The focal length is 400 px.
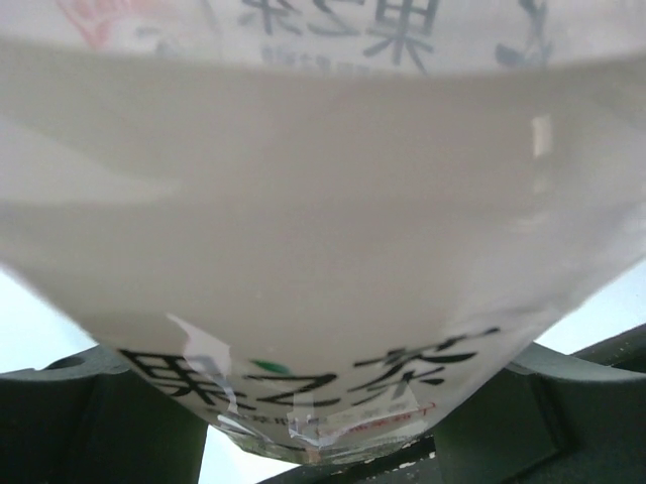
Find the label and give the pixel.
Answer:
(303,378)

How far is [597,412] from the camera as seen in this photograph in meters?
0.032

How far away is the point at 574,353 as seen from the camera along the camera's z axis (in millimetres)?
295

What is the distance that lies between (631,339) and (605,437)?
1.052 ft

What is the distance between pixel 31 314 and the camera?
0.408 meters

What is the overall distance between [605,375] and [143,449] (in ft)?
0.129

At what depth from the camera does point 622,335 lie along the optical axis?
11.03 inches

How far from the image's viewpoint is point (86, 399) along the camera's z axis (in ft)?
0.106

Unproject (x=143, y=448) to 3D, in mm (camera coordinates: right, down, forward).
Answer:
(-15, 17, 33)

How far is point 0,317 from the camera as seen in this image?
41.9 centimetres

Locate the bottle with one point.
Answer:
(323, 202)

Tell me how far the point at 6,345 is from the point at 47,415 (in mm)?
519

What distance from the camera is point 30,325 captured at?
1.351 ft

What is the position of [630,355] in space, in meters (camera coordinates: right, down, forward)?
(0.219, 0.079, 0.281)

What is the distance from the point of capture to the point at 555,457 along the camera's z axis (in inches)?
1.16
